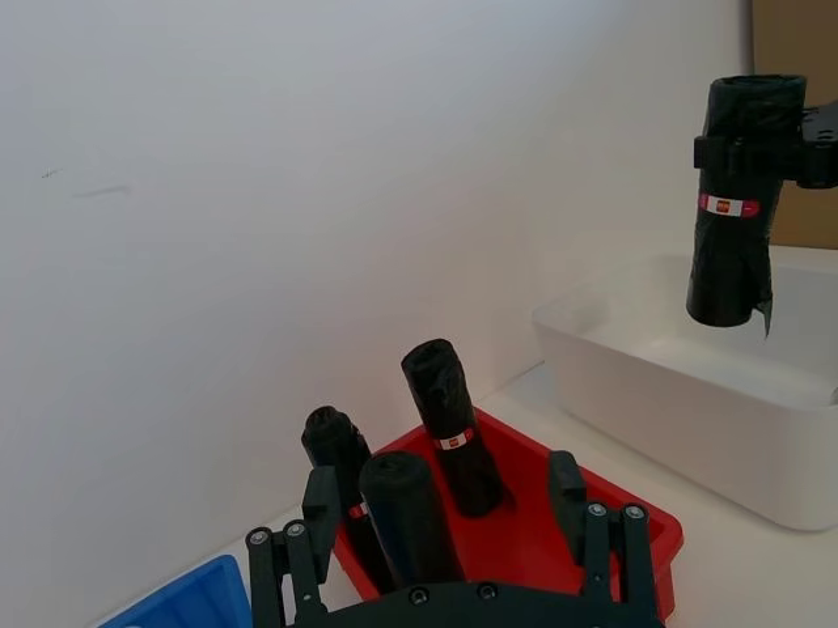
The span of the black roll at x=432, y=366 from edge to edge is 3.9 cm.
Measured from the camera, the white box at x=731, y=406 is 34.3 cm away.
